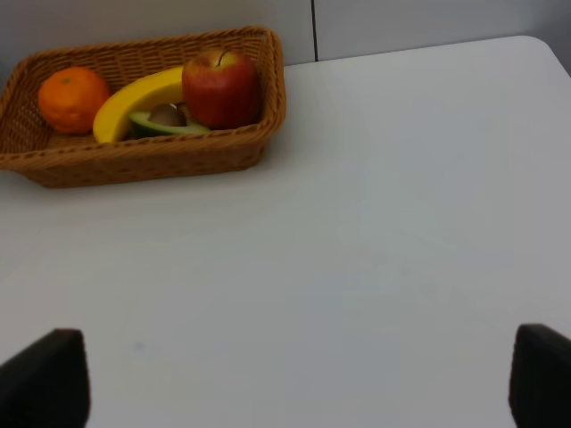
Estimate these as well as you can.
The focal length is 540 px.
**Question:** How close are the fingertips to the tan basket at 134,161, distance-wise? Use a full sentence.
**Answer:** Measured from the fingertips, the tan basket at 134,161 is 42.2 centimetres away.

